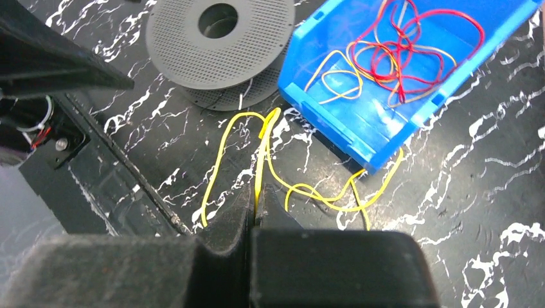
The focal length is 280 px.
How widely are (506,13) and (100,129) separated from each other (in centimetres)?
54.2

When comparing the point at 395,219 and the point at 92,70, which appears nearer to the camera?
the point at 92,70

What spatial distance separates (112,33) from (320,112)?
392 millimetres

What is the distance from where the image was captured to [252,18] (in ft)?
1.139

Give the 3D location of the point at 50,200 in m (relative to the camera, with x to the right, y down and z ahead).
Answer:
(-0.327, 0.064, 0.404)

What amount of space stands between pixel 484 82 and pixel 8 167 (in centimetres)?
69.6

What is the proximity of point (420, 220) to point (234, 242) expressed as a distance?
31.3cm

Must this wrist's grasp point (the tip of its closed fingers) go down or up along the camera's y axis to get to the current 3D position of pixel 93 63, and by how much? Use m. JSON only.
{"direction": "up", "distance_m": 0.080}

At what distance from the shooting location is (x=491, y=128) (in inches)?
13.10

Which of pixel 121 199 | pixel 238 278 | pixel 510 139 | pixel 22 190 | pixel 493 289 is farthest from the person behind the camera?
pixel 22 190

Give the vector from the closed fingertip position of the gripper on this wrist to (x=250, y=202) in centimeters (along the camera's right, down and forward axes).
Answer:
(-0.1, 0.1, -3.6)

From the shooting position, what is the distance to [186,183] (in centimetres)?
37.7

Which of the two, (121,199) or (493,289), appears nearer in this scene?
(493,289)

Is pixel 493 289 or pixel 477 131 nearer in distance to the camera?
pixel 493 289

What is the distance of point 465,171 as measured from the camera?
325 mm

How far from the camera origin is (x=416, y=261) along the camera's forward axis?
32 millimetres

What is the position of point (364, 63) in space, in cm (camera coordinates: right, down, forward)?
(12.4, -12.7, 37.4)

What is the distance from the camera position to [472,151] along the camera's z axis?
1.081ft

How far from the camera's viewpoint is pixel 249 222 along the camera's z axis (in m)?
0.098

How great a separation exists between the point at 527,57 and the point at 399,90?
16.4cm

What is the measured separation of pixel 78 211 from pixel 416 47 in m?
0.520

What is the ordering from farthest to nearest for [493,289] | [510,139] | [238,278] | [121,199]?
1. [121,199]
2. [510,139]
3. [493,289]
4. [238,278]

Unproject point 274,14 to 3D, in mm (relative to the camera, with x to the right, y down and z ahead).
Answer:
(1, -177, 343)

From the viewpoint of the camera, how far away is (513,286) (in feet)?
0.950

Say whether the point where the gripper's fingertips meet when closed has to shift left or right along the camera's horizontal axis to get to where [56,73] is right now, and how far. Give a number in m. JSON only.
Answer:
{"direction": "left", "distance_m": 0.134}

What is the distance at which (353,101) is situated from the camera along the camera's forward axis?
14.34 inches

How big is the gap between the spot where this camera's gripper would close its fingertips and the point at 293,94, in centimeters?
19.9
